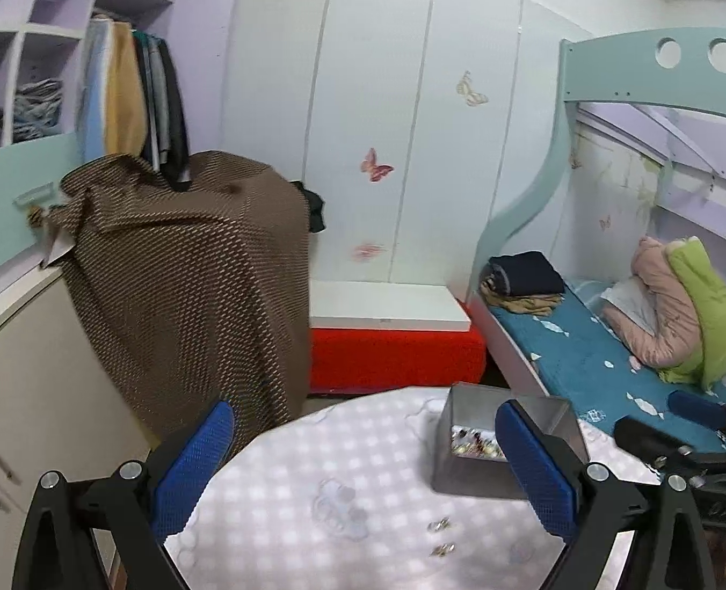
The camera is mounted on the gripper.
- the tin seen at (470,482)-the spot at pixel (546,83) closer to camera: the tin seen at (470,482)
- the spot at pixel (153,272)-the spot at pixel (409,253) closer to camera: the spot at pixel (153,272)
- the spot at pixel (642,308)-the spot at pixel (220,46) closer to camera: the spot at pixel (220,46)
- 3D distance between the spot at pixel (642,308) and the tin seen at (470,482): 131.4 cm
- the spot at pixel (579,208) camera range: 131.5 cm
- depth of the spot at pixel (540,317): 119.0 cm
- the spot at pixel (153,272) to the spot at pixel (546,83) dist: 157.3 cm
